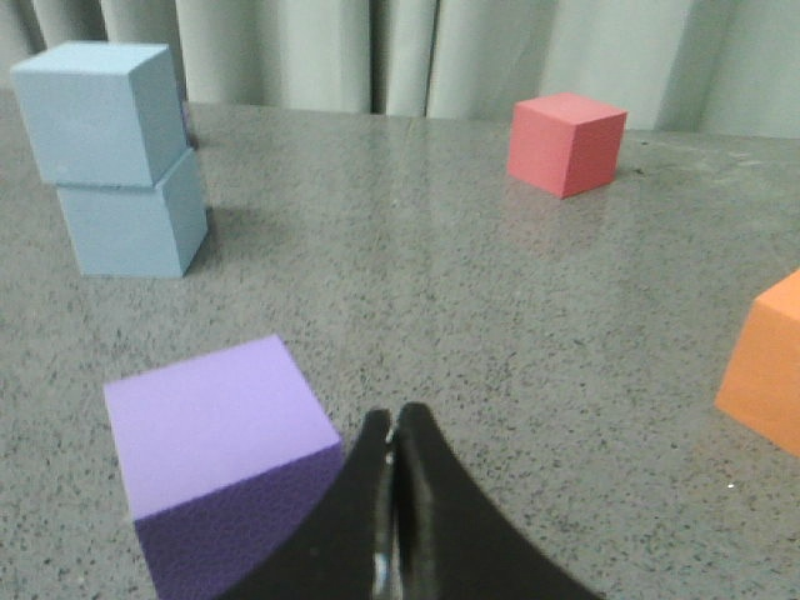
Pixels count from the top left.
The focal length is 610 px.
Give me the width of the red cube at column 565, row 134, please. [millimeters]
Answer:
84 mm
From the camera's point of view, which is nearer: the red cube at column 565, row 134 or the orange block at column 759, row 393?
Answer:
the orange block
